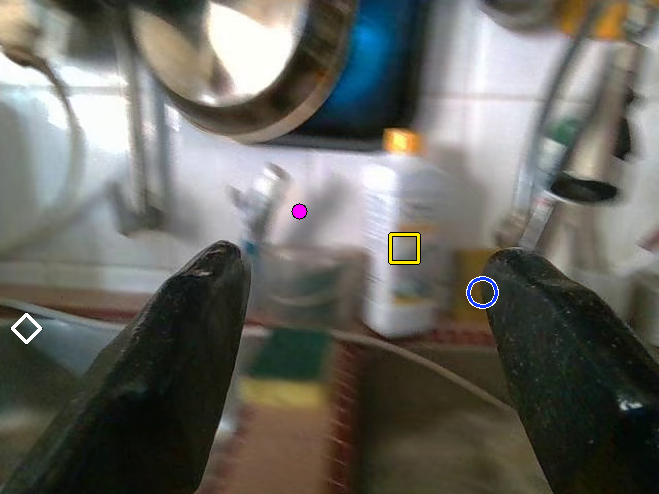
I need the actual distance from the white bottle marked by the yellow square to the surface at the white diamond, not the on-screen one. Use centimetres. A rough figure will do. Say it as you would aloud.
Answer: Forty-seven centimetres
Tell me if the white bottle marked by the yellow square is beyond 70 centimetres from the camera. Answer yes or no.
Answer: No
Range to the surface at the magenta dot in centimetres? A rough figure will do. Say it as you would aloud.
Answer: Fifty-five centimetres
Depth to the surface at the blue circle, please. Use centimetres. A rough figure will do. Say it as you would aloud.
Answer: Ten centimetres
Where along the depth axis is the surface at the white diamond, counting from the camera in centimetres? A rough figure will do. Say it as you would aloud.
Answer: Fifty-one centimetres
